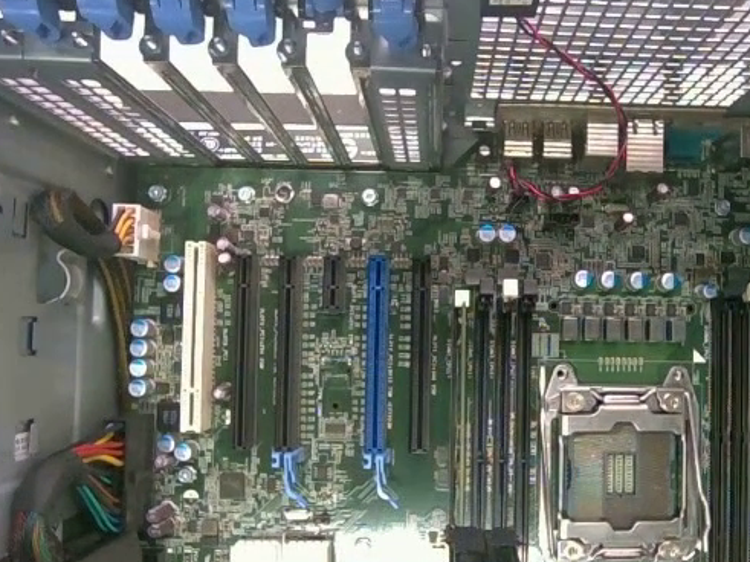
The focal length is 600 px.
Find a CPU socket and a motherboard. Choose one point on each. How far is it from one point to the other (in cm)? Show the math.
CPU socket: pixel (623, 500), depth ~ 29.1 cm
Motherboard: pixel (385, 361), depth ~ 28.7 cm
Gap across the image ~ 13.3 cm
Depth gap = 29.1 - 28.7 = 0.4 cm
Straight-line distance = sqrt(gap across the image**2 + depth gap**2) = sqrt(13.3**2 + 0.4**2) = 13.3 cm
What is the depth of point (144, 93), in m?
0.209
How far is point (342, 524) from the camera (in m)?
0.288
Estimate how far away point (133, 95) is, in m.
0.208
